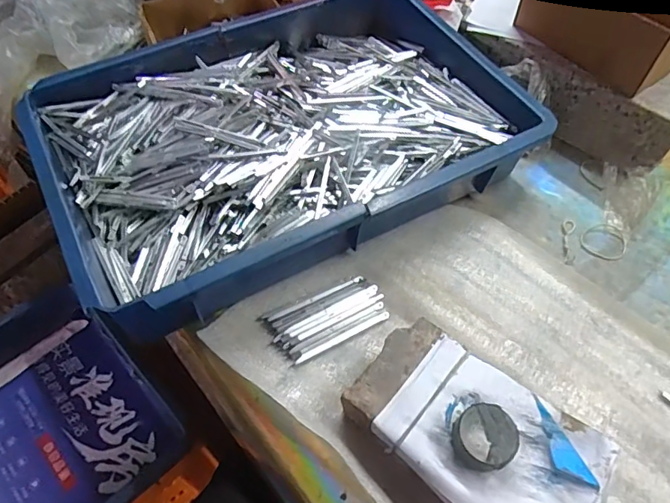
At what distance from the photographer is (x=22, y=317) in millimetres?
636

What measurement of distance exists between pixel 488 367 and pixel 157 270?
27.6 centimetres

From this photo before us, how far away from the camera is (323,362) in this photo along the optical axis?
411mm

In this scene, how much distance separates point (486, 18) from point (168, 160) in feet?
1.161

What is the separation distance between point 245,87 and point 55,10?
0.251 m

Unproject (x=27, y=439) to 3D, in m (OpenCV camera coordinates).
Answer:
(-0.372, 0.227, 0.611)

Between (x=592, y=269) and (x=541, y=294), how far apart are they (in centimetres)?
6.8

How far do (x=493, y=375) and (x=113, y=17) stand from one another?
57.8 cm

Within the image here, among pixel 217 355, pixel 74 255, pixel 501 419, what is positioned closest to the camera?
pixel 501 419

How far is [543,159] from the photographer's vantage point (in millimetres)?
541

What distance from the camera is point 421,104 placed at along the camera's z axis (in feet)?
1.679

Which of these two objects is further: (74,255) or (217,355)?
(217,355)

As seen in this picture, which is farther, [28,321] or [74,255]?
[28,321]

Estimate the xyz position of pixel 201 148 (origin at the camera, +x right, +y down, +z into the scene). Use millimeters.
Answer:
(-122, -95, 464)

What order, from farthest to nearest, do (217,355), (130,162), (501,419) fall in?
(130,162) > (217,355) > (501,419)

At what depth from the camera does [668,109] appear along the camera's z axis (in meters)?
0.472

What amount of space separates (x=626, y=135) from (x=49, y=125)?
547mm

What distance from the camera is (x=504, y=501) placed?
0.326 m

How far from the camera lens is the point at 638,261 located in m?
0.473

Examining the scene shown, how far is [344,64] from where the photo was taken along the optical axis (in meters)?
0.544

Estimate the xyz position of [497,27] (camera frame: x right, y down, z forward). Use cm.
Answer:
(16.6, -23.1, 52.7)

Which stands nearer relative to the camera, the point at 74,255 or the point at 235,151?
the point at 74,255

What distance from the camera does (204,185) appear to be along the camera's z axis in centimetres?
44.7
